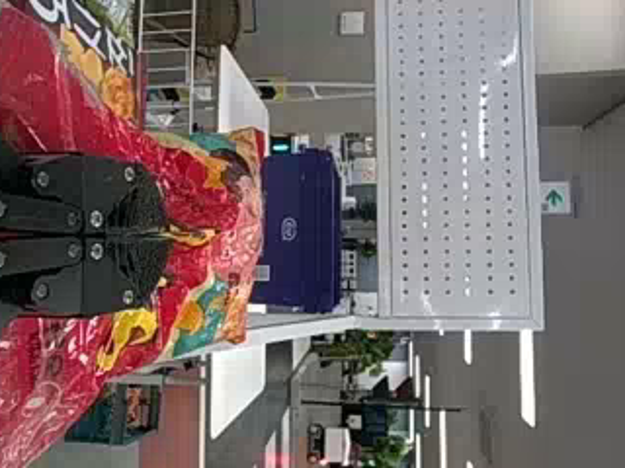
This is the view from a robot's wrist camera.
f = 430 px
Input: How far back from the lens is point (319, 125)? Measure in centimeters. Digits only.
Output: 291
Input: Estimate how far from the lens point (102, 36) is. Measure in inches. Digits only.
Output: 18
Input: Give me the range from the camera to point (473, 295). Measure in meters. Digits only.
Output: 0.51
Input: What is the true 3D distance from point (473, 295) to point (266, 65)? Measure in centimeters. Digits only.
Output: 215
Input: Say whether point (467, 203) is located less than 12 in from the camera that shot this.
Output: no
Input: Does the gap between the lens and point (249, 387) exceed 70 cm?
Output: yes
